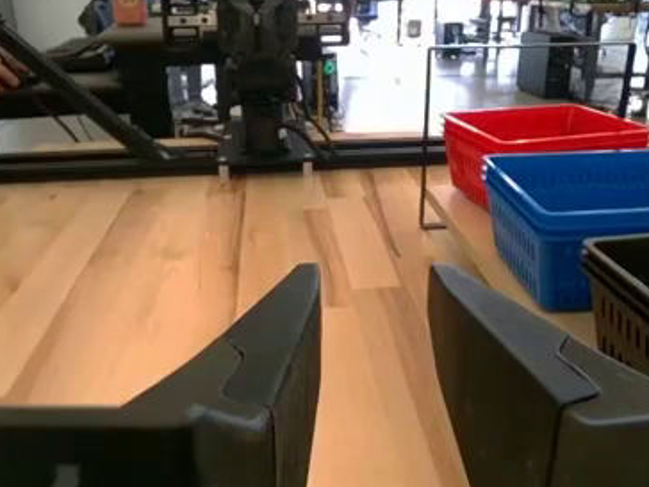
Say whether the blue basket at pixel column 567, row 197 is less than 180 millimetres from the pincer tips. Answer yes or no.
No.
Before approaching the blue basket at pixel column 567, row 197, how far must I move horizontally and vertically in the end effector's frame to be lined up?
Right by 165 millimetres, then down by 101 millimetres.
